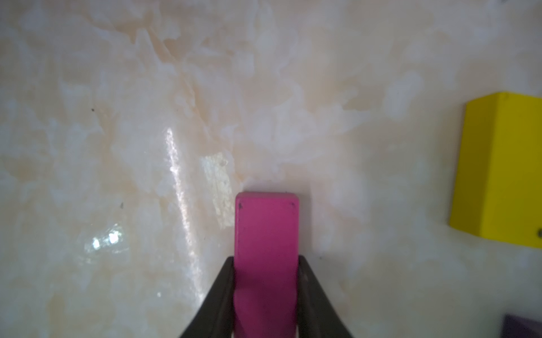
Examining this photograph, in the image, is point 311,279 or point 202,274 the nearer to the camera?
point 311,279

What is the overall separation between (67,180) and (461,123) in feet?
0.688

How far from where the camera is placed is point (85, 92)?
104 mm

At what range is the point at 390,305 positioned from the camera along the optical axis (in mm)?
95

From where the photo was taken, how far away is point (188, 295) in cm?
9.9

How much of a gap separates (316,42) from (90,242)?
157mm

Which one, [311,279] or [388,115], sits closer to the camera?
[311,279]

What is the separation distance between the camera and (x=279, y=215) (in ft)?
0.272

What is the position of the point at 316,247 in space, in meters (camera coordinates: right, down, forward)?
(0.026, 0.041, 0.097)

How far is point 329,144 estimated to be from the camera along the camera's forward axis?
9.8cm

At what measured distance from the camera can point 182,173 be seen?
101mm

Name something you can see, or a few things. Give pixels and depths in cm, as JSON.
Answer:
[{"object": "counter", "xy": [117, 116], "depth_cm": 10.3}]

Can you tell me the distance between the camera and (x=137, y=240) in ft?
0.331

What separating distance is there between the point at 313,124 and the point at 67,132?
13.4 centimetres

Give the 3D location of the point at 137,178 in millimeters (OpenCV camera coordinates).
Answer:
(-68, 9, 102)

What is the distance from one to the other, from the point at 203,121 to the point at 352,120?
0.078 meters

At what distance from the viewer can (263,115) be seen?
0.100 metres

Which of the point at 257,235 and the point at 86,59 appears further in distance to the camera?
the point at 86,59
